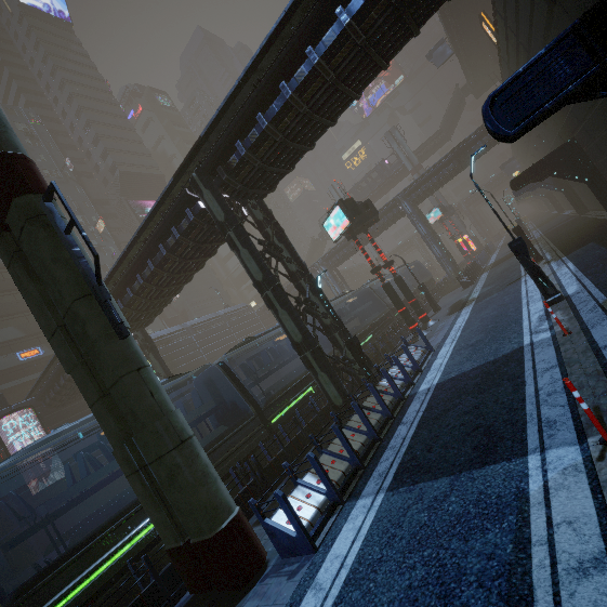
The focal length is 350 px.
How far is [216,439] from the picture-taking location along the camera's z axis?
43.1 feet

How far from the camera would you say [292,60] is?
452 inches

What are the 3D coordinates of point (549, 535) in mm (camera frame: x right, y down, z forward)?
(2796, 2636, 3783)

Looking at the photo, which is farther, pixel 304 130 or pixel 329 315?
pixel 329 315

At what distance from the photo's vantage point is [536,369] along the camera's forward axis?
7.67 metres

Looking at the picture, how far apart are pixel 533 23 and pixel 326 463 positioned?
17575 mm

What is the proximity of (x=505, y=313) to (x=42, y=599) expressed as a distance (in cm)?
1630

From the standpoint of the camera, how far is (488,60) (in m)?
48.1

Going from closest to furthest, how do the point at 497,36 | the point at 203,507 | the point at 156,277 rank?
the point at 203,507 → the point at 156,277 → the point at 497,36

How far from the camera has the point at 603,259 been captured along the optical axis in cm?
1252

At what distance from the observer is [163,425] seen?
6991 millimetres

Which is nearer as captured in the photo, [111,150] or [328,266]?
[328,266]

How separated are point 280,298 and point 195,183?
20.5 ft

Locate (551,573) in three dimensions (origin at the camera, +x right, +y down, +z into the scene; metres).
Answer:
(2.53, 2.76, 3.38)

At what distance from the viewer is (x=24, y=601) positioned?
7.41m

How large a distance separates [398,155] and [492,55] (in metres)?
18.8

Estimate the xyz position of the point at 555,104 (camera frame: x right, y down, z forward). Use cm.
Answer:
(349, -275, 466)

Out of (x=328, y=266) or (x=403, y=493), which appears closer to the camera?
(x=403, y=493)

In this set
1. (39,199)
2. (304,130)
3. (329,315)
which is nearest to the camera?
(39,199)

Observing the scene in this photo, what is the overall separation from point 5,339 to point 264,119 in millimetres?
41692

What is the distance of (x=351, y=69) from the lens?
38.5ft

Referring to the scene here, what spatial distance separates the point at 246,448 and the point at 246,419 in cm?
145

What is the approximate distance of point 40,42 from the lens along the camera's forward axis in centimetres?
6359
